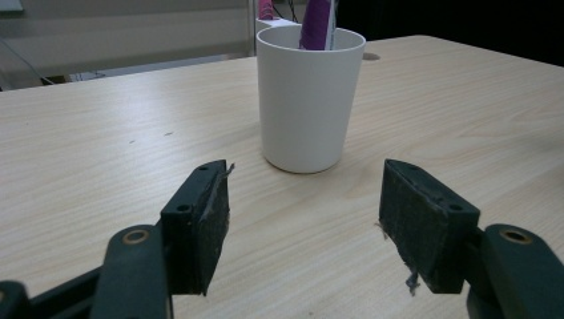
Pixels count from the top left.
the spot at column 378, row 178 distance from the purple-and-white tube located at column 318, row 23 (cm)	12.3
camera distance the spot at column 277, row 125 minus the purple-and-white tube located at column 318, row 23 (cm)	4.0
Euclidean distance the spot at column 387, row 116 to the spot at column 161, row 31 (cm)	142.7
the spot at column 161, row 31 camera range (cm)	141.5
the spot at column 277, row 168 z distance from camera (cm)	23.2
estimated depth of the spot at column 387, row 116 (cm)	32.2
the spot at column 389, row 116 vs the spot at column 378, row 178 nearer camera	spot at column 378, row 178
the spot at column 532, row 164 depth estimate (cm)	25.1
